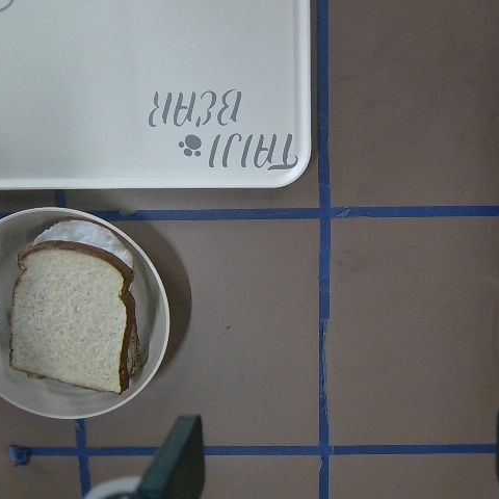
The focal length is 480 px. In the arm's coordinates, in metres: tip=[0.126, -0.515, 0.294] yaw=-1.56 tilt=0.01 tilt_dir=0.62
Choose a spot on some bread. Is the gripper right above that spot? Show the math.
Bread: pixel (74, 335)
Spot straight below the gripper: (326, 278)
Offset right in the image ≈ -0.225 m
Offset up in the image ≈ -0.040 m
Image right, in the arm's axes = (cos(yaw), sin(yaw)) = (cos(-1.56), sin(-1.56)) = (0.011, -1.000)
Image up, in the arm's axes = (-sin(yaw), cos(yaw)) = (1.000, 0.011)
Move = offset right × image right + offset up × image up = -0.225 × (0.011, -1.000) + (-0.040) × (1.000, 0.011) = (-0.042, 0.225) m
Goal = tip + move = (0.126, -0.515) + (-0.042, 0.225) = (0.084, -0.290) m
Distance to move = √((-0.042)² + 0.225²) = 0.229 m
Lined up (within 0.02 m)? 0.229 ≥ 0.02, so no
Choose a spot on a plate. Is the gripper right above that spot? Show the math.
Plate: pixel (44, 397)
Spot straight below the gripper: (326, 278)
Offset right in the image ≈ -0.273 m
Offset up in the image ≈ -0.107 m
Image right, in the arm's axes = (cos(yaw), sin(yaw)) = (cos(-1.56), sin(-1.56)) = (0.011, -1.000)
Image up, in the arm's axes = (-sin(yaw), cos(yaw)) = (1.000, 0.011)
Move = offset right × image right + offset up × image up = -0.273 × (0.011, -1.000) + (-0.107) × (1.000, 0.011) = (-0.110, 0.272) m
Goal = tip + move = (0.126, -0.515) + (-0.110, 0.272) = (0.016, -0.243) m
Distance to move = √((-0.110)² + 0.272²) = 0.293 m
Lined up (within 0.02 m)? 0.293 ≥ 0.02, so no
